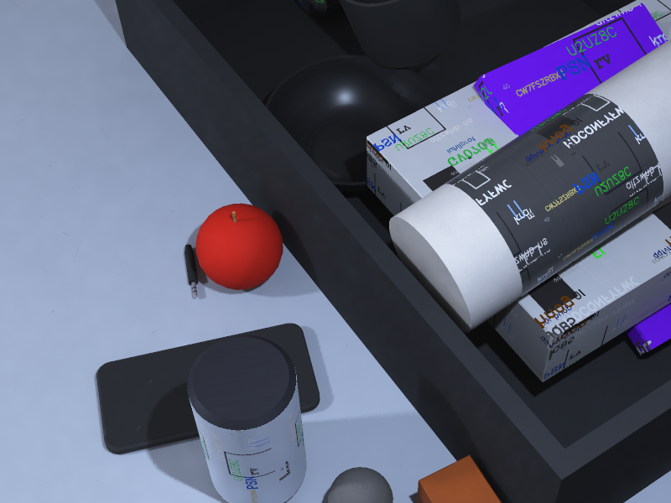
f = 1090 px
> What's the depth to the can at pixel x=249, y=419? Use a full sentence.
The can at pixel x=249, y=419 is at a depth of 63.8 cm.
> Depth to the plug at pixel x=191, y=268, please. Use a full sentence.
The plug at pixel x=191, y=268 lies at roughly 85.1 cm from the camera.
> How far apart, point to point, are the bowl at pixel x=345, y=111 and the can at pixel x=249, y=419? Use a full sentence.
As the crow flies, the bowl at pixel x=345, y=111 to the can at pixel x=249, y=419 is 38.4 cm.
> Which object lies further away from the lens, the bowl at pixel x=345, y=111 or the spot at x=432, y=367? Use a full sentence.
Between the bowl at pixel x=345, y=111 and the spot at x=432, y=367, the more distant from the lens is the bowl at pixel x=345, y=111.
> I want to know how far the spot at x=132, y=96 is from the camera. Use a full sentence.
The distance between the lens and the spot at x=132, y=96 is 98.0 cm.
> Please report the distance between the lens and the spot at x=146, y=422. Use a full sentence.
In camera coordinates, the spot at x=146, y=422 has a depth of 76.8 cm.
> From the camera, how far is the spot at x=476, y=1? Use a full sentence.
The estimated depth of the spot at x=476, y=1 from the camera is 104.0 cm.
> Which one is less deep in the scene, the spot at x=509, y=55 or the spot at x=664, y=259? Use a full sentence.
Of the spot at x=509, y=55 and the spot at x=664, y=259, the one in front from the camera's view is the spot at x=664, y=259.
